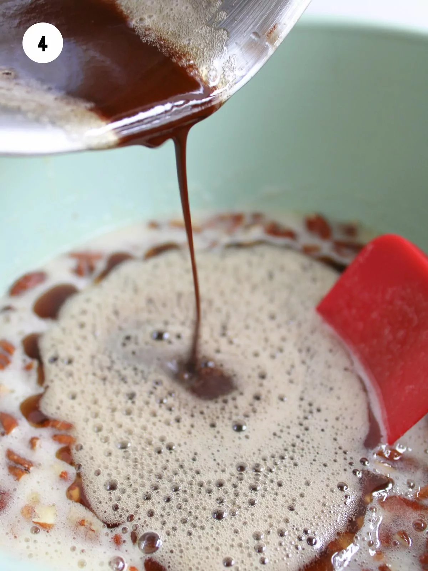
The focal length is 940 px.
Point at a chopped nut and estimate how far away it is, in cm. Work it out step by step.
Pixel: (27, 282)
Edge pixels: (9, 292), (45, 273)
Span in pixels = √((45 - 9)² + (292 - 273)²) = 41 px
True span ≈ 1.5 cm
Distance from the camera = focal length × true span / span in pixels = 940 × 1.5 / 41 = 34.4 cm
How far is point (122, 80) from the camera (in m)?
0.255
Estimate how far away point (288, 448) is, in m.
0.295
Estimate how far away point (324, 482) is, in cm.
28.7
